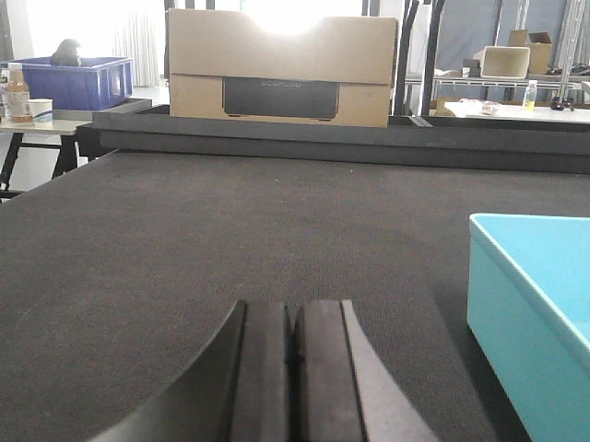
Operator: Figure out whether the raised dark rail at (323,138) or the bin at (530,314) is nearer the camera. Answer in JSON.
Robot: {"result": "bin"}
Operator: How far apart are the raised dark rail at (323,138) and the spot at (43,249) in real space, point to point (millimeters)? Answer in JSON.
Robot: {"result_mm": 571}
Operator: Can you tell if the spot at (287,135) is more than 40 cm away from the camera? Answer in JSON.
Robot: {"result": true}
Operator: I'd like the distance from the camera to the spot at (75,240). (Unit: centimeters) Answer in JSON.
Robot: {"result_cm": 55}
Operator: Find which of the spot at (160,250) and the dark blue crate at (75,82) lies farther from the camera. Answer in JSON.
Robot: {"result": "dark blue crate at (75,82)"}
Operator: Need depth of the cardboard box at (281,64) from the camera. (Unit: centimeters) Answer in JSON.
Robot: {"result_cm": 93}
